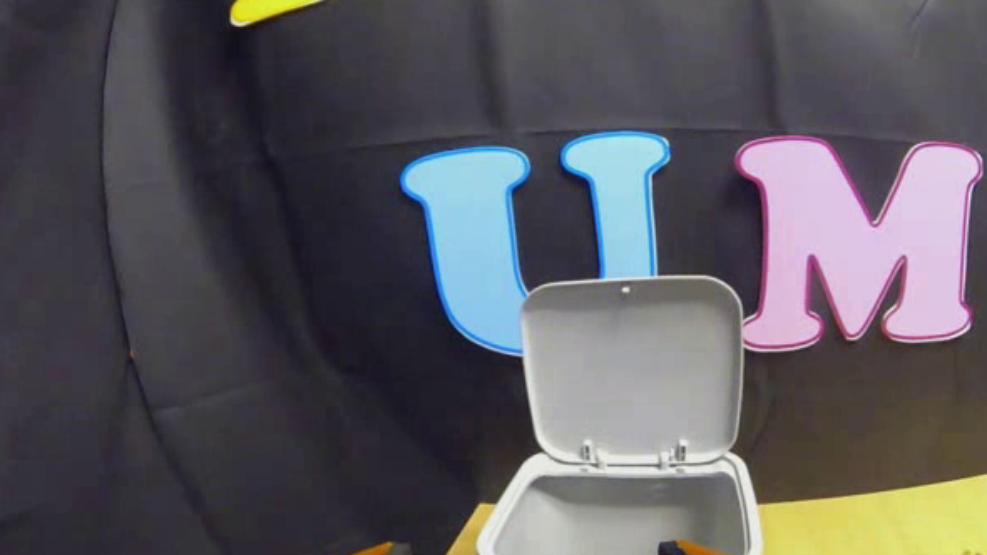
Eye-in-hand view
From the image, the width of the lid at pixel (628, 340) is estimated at 19.7 cm.
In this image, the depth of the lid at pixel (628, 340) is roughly 46.3 cm.
